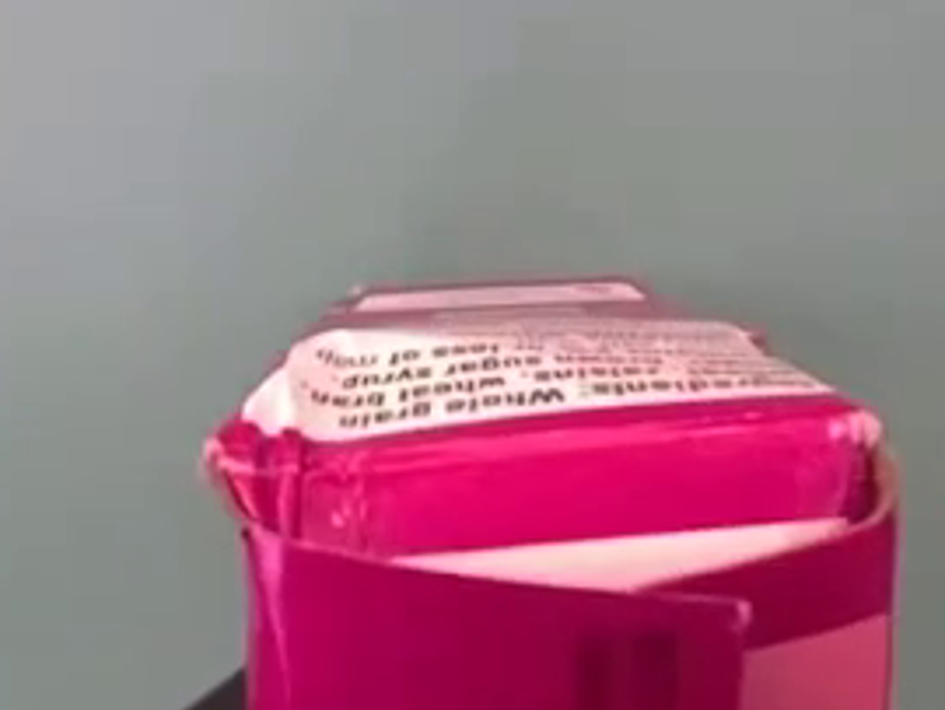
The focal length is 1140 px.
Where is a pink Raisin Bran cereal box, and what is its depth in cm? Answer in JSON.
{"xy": [561, 498], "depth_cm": 6.3}
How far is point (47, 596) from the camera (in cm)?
22.9
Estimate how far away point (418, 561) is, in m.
0.064
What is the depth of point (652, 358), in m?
0.075
